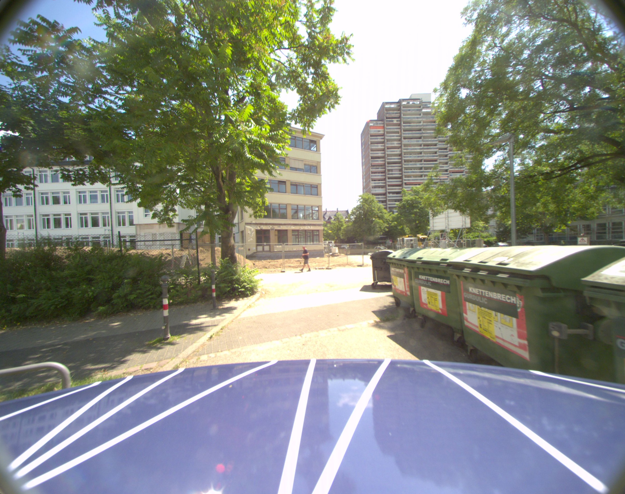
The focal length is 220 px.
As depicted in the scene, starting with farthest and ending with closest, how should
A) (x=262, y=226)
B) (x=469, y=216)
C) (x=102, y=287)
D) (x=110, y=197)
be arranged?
1. (x=110, y=197)
2. (x=262, y=226)
3. (x=469, y=216)
4. (x=102, y=287)

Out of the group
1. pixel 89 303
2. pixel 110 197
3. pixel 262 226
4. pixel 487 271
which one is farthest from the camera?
pixel 110 197

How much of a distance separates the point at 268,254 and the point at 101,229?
101 ft

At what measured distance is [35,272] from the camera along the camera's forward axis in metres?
5.10

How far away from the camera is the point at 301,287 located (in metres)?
9.67

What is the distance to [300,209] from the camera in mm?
36777

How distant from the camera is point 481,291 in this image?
228 cm

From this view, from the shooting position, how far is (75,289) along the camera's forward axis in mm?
5442

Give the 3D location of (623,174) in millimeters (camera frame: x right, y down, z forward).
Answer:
(14205, -3430, 10071)

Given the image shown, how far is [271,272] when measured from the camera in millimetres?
15595

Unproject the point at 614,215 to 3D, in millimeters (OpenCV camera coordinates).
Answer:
(46313, -5243, 33858)

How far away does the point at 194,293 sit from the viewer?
643 cm

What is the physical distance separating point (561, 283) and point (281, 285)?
9326mm

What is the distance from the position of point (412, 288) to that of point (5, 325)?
8.43 m

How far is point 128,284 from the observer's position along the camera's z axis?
568cm

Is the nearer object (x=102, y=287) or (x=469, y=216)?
(x=102, y=287)

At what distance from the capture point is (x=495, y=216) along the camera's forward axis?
13.4 m

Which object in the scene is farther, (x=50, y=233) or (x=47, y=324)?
(x=50, y=233)

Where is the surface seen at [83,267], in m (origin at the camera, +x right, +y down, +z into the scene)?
(-6.27, 0.48, 5.98)

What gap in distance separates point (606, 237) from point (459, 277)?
5497 cm

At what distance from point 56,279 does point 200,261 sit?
13847 millimetres

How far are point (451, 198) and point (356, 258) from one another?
19.9 meters
